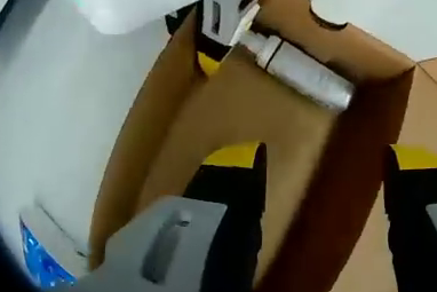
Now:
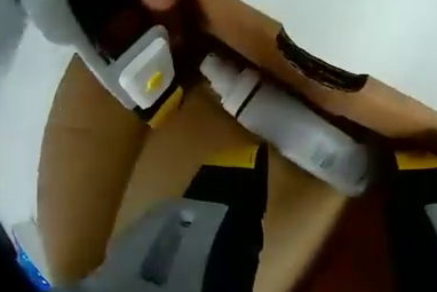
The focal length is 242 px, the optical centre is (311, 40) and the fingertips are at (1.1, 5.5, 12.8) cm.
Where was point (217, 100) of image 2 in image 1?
[252, 57]
